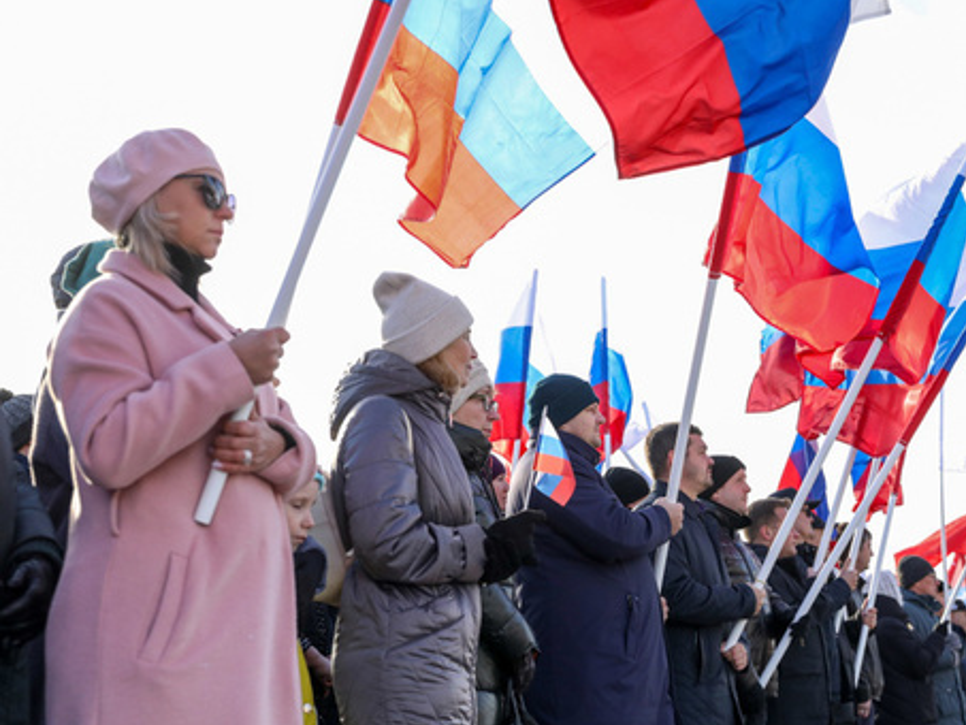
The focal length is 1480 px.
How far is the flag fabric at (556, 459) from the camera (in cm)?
559.4
